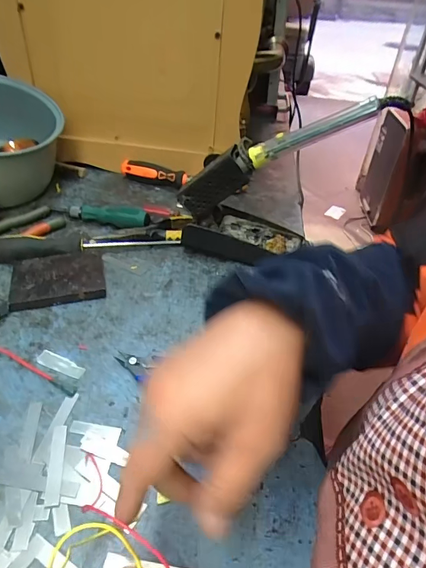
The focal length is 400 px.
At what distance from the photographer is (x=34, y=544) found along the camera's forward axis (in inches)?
11.39

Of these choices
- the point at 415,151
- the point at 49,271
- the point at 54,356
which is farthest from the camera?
the point at 415,151

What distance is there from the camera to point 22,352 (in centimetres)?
41.4

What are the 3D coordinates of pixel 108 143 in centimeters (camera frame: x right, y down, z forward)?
(-18.5, -24.9, 71.8)

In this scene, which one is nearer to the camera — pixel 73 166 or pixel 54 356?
pixel 54 356

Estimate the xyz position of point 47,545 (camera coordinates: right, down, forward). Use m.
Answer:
(-0.119, 0.187, 0.289)

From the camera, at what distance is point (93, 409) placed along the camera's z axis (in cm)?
37.1

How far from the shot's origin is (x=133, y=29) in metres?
0.465

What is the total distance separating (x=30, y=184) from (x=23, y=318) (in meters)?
0.263

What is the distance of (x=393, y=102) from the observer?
0.424m

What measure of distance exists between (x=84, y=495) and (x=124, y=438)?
5.4 cm

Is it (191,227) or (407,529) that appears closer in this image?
(407,529)

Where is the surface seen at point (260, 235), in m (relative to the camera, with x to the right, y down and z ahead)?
(0.068, -0.069, 0.577)

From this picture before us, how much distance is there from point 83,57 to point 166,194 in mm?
231

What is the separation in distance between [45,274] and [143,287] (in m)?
0.117

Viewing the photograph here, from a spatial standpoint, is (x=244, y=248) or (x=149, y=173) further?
(x=149, y=173)

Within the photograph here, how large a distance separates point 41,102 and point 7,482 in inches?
22.77

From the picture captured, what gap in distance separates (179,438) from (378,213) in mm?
2260

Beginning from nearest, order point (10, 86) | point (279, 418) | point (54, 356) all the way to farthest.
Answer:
point (279, 418), point (54, 356), point (10, 86)

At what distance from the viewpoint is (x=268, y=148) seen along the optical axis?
468mm

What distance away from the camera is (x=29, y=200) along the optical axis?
2.105 ft

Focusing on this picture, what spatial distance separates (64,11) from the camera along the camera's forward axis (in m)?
0.500

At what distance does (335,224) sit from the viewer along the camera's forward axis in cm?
231.4
